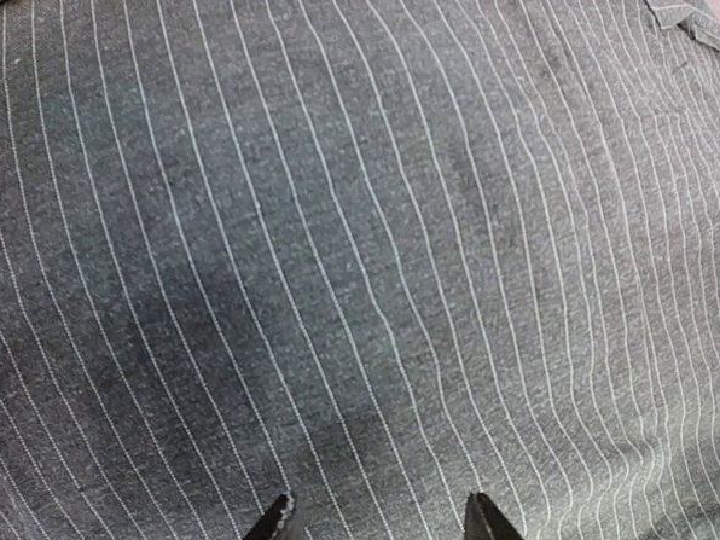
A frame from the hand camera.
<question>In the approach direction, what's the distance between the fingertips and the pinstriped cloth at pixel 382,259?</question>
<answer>Approx. 2.1 in.</answer>
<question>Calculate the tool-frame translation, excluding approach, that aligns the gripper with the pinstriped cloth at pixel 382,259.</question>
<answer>The offset is 0.0 in left and 1.9 in up.</answer>
